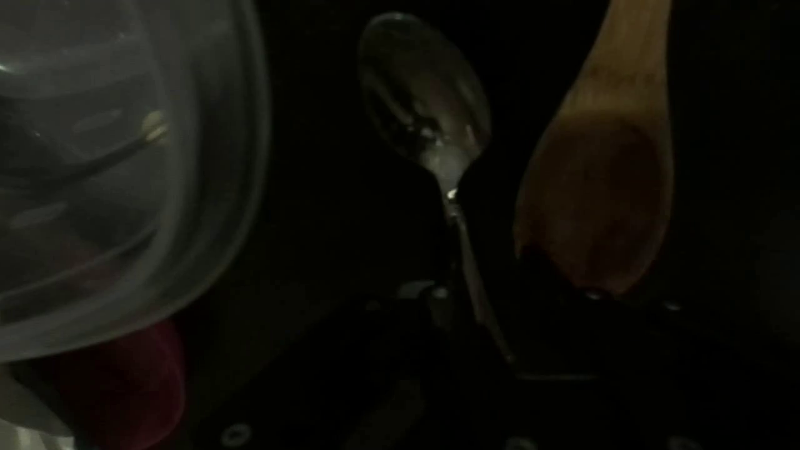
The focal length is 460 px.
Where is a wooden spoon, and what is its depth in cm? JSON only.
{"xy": [594, 199], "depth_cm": 13.9}
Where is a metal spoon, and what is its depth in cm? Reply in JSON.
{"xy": [425, 88], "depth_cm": 13.6}
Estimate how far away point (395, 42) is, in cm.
12.9
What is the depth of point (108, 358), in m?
0.225
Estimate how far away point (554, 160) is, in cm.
13.5
